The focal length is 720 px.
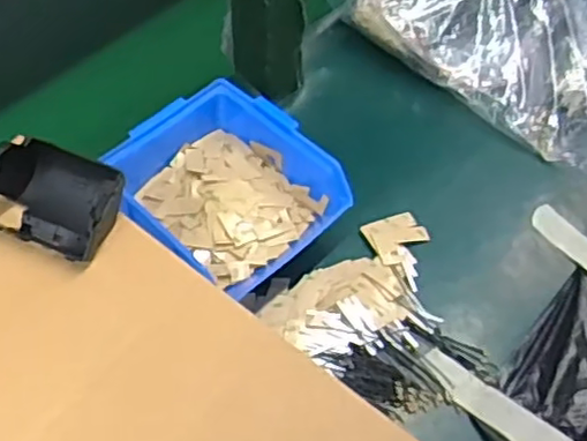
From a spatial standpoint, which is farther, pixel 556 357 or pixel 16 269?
pixel 556 357

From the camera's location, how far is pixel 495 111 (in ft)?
1.947

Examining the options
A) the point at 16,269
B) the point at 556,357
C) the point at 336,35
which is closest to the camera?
the point at 16,269

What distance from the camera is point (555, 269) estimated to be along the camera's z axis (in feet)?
1.721

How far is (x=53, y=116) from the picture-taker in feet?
2.065

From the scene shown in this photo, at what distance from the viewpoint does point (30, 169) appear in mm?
409

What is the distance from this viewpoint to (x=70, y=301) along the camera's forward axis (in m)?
0.377

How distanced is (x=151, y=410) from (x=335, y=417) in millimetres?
88

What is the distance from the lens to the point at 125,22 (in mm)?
684

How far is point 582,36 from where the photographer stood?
0.597 metres

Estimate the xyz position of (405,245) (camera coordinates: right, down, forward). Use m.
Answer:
(0.078, 0.017, 0.531)

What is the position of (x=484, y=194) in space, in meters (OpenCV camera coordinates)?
(0.145, -0.021, 0.575)

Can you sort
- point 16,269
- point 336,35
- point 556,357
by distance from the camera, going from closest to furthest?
point 16,269 → point 556,357 → point 336,35

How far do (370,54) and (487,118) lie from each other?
0.122 metres

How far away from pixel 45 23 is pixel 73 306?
1.350 feet

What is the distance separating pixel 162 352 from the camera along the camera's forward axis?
1.189ft

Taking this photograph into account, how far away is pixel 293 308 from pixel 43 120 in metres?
0.303

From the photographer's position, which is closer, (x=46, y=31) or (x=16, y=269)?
(x=16, y=269)

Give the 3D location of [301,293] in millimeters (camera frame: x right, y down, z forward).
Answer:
(4, 49, 497)

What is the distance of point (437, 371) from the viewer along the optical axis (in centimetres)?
47.7

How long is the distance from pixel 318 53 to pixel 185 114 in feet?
0.587

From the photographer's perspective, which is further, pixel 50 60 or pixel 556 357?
pixel 50 60

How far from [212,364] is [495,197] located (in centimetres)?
30.1
